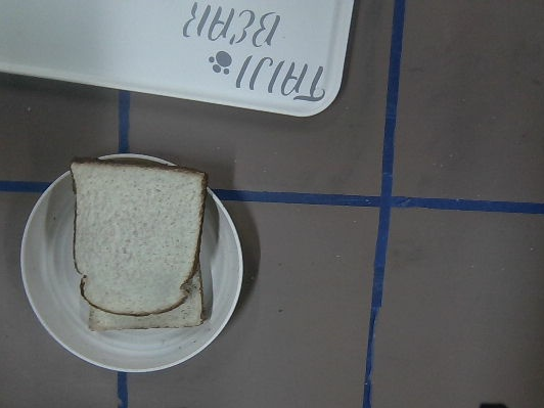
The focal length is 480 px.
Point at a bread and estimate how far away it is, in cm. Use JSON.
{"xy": [140, 212], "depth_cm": 40.1}
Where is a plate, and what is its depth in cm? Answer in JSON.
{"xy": [51, 278], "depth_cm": 44.6}
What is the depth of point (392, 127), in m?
0.436
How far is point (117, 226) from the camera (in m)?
0.403
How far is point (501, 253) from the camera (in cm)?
45.3
